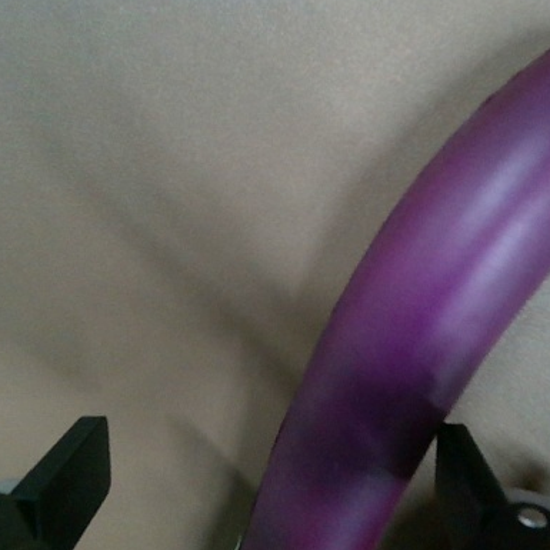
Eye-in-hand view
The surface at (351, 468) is 4.0 cm above the tabletop.
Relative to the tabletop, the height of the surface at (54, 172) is 0.0 cm.
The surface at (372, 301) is 3.4 cm above the tabletop.
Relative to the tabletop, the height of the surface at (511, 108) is 2.9 cm.
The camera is 15.8 cm above the tabletop.
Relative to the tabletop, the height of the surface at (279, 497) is 3.4 cm.
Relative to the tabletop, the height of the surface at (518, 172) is 3.6 cm.
